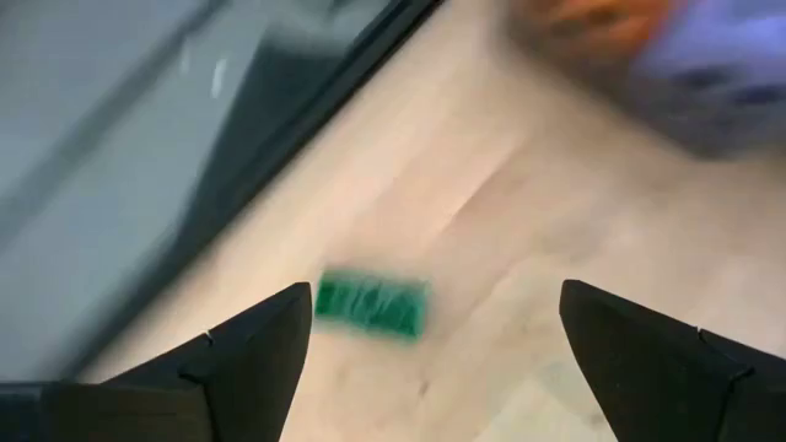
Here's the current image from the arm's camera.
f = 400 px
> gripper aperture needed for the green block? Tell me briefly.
roughly 3.5 centimeters
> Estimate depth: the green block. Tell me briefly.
Roughly 26.5 centimeters.
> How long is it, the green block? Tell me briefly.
Maybe 7.3 centimeters.
